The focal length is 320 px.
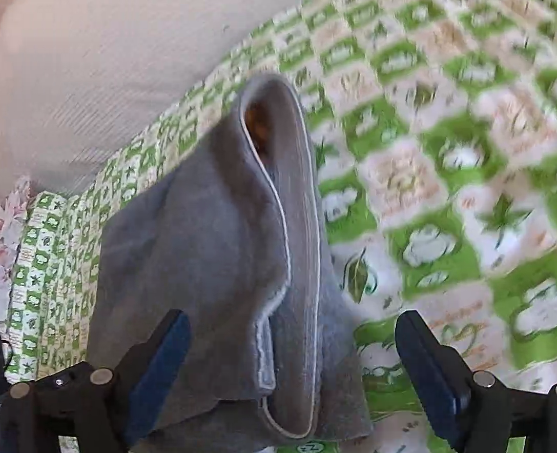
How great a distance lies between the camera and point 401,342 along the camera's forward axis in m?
0.10

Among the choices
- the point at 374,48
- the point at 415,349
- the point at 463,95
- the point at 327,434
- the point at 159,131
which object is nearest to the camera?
the point at 415,349

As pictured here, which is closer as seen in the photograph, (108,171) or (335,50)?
(335,50)

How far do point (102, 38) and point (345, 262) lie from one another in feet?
1.71

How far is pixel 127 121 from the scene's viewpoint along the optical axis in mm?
523

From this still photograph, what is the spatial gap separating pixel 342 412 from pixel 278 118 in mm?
141

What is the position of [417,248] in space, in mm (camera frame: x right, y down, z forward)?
(67, 10, 141)

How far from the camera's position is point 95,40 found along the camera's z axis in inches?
15.51

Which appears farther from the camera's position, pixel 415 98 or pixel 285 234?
pixel 415 98

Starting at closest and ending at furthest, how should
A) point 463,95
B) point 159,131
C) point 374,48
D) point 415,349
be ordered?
point 415,349 → point 463,95 → point 374,48 → point 159,131

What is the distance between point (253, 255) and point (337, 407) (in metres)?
0.08

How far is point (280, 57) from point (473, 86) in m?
0.21

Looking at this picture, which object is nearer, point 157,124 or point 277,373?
point 277,373

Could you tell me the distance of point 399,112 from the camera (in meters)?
0.18

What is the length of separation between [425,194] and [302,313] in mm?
88

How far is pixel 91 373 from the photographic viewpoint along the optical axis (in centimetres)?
7.2

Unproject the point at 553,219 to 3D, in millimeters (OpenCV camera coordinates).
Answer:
(118, -3, 97)

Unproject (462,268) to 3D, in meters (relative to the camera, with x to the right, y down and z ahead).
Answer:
(0.082, 0.018, 0.122)

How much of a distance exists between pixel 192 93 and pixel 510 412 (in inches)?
18.80

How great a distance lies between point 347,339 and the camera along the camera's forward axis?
133 mm

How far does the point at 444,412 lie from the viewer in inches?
2.56

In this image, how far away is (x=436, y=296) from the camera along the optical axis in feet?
0.41

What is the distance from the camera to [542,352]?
0.08 metres
